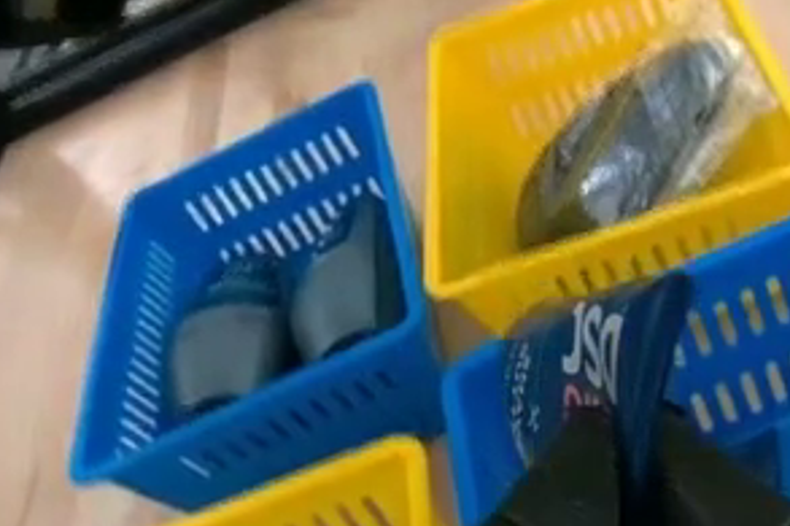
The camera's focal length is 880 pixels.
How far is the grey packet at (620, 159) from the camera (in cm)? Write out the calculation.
True span ≈ 9.8 cm
Opposite edges: (519, 231), (753, 66)
Apparent span = √((753 - 519)² + (231 - 66)²) = 286 px
Depth = focal length · true span / apparent span = 880 · 9.8 / 286 = 30.2 cm
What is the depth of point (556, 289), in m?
0.242
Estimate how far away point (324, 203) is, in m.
0.365
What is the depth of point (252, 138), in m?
0.349
